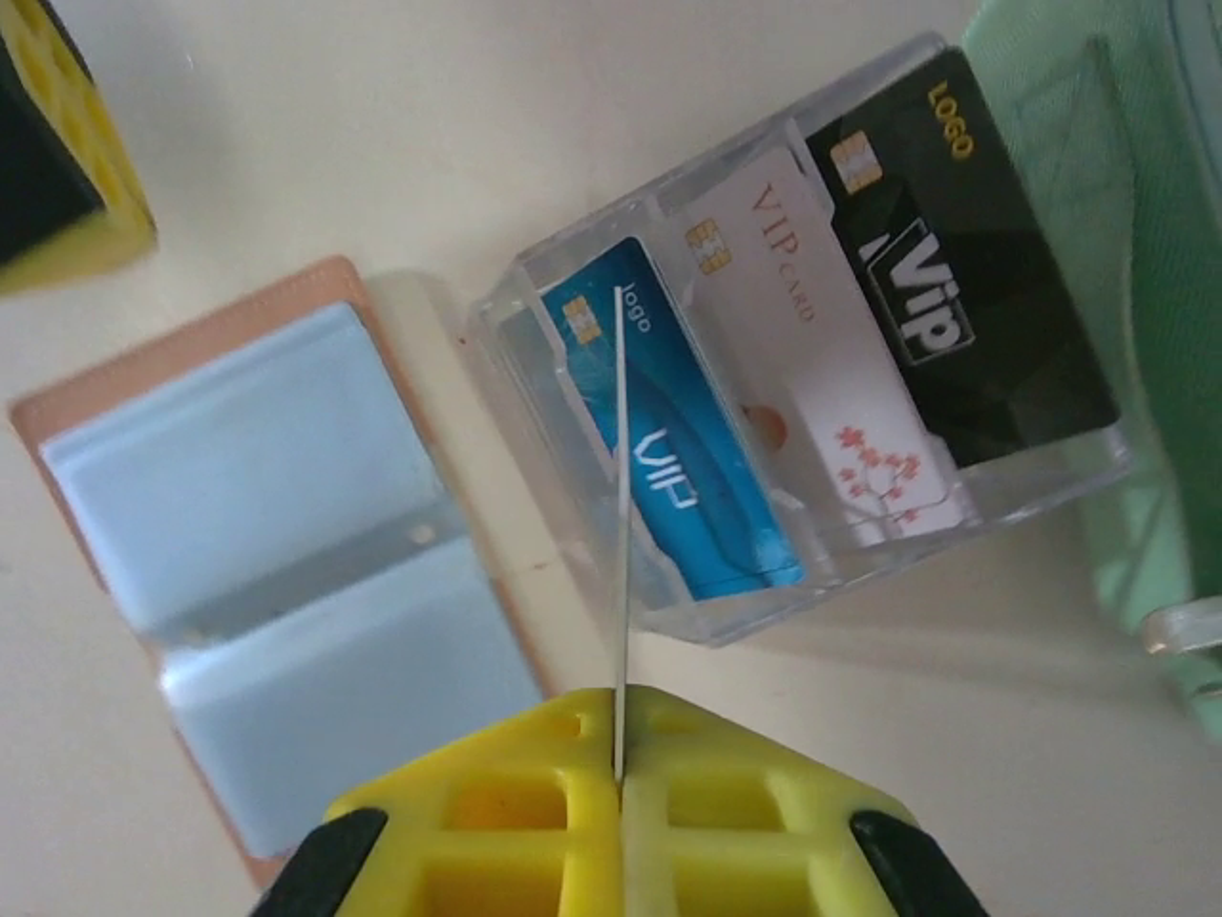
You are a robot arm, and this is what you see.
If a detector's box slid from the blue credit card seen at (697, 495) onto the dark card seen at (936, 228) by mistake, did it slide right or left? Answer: Right.
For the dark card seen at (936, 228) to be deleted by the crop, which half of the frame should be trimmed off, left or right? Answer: Right.
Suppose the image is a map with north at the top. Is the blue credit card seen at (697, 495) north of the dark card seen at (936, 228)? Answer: No.
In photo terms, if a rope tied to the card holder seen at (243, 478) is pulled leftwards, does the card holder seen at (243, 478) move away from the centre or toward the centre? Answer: Away from the centre.
